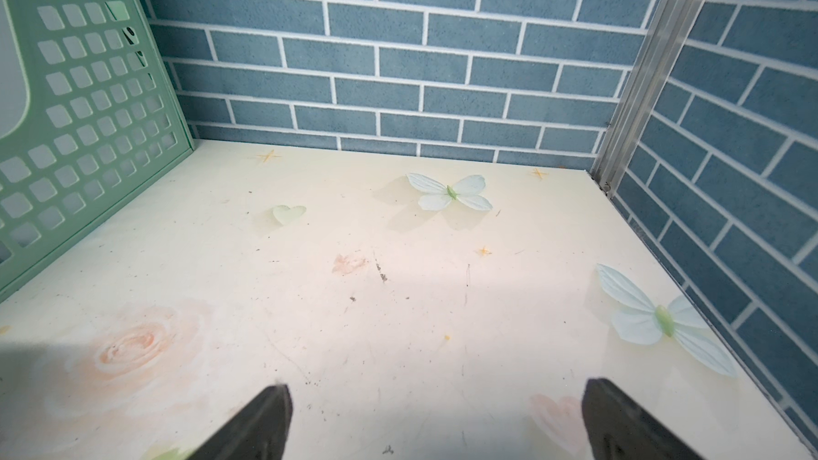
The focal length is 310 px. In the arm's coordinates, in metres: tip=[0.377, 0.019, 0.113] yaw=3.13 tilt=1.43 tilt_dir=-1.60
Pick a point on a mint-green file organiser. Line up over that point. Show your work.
Mint-green file organiser: at (70, 99)
Spot straight below the gripper: below the picture
Offset right in the picture ≈ -0.309 m
Offset up in the picture ≈ 0.219 m
Picture right, in the arm's axes = (cos(yaw), sin(yaw)) = (cos(3.13), sin(3.13)) = (-1.000, 0.012)
Picture up, in the arm's axes = (-sin(yaw), cos(yaw)) = (-0.012, -1.000)
Move = offset right × picture right + offset up × picture up = -0.309 × (-1.000, 0.012) + 0.219 × (-0.012, -1.000) = (0.306, -0.223) m
Goal = tip + move = (0.377, 0.019) + (0.306, -0.223) = (0.683, -0.204) m
Distance to move = √(0.306² + (-0.223)²) = 0.379 m
Already lined up (within 0.02 m)? 0.379 ≥ 0.02, so no
